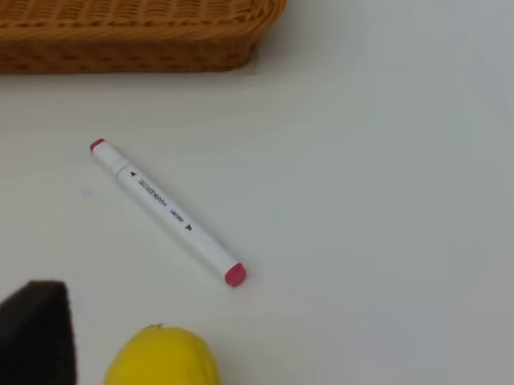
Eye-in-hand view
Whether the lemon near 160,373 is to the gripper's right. nope
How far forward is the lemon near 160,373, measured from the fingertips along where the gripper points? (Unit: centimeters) about 16.6 cm
